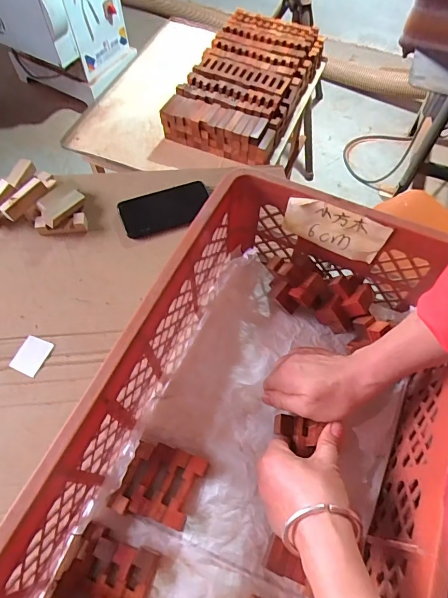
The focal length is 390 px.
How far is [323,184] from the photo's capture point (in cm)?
176.1

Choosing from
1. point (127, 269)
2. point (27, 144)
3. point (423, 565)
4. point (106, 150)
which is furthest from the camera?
point (27, 144)

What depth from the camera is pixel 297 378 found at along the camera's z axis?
1.424 ft

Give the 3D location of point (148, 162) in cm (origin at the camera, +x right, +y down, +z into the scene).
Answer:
(-19.9, -35.7, 103.1)

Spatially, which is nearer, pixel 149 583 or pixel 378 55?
pixel 149 583

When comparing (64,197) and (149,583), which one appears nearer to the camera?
(149,583)

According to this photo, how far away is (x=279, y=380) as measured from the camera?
1.479 ft

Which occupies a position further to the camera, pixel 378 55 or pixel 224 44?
pixel 378 55

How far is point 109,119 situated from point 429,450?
42.91 inches

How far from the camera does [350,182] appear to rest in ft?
5.948

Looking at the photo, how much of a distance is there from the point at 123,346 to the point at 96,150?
0.818 metres

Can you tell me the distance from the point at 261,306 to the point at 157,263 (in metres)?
0.186

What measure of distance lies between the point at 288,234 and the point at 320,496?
0.338 m

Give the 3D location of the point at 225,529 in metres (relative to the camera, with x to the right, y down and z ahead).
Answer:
(0.001, 0.264, 0.451)

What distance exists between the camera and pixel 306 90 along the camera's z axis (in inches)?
46.70

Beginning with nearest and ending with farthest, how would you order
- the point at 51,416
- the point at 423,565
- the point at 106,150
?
1. the point at 423,565
2. the point at 51,416
3. the point at 106,150

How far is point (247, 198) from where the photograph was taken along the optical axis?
50.3 cm

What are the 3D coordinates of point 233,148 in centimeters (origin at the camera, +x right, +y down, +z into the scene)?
(2.5, -38.6, 100.7)

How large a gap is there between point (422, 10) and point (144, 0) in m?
1.432

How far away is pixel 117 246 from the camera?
65.5 centimetres

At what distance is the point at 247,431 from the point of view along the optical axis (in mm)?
500

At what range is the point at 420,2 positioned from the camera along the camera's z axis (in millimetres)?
1167

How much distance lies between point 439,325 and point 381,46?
2519 millimetres
